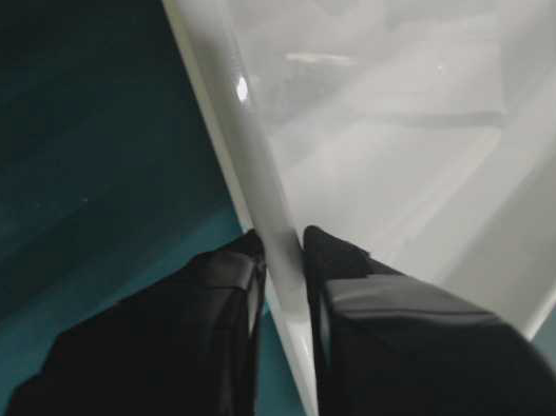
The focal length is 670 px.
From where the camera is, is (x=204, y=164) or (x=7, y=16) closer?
(x=7, y=16)

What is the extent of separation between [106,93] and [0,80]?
0.026 metres

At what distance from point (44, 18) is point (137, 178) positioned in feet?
0.148

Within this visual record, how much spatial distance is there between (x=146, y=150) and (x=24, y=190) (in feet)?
0.112

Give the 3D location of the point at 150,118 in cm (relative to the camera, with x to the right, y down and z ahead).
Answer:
(-3.3, -2.3, 17.5)

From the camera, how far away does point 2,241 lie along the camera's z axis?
0.152 metres

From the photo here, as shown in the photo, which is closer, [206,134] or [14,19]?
[14,19]

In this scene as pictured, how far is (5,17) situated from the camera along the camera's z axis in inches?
5.73

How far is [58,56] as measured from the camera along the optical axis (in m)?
0.155

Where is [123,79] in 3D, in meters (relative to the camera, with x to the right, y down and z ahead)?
(-0.038, -0.032, 0.168)

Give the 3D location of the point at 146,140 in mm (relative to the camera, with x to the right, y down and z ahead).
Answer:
(-34, -18, 176)

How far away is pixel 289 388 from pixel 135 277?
3.12 inches

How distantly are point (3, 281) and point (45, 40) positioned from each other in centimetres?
5.6

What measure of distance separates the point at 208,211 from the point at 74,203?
4.3 centimetres

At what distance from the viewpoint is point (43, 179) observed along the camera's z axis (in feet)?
0.514

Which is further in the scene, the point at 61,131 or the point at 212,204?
the point at 212,204

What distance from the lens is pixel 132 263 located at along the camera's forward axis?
0.583ft

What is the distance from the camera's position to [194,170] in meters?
0.189

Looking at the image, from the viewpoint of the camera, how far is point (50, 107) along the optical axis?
15.5 cm

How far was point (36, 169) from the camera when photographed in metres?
0.155

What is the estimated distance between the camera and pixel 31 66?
0.151 metres
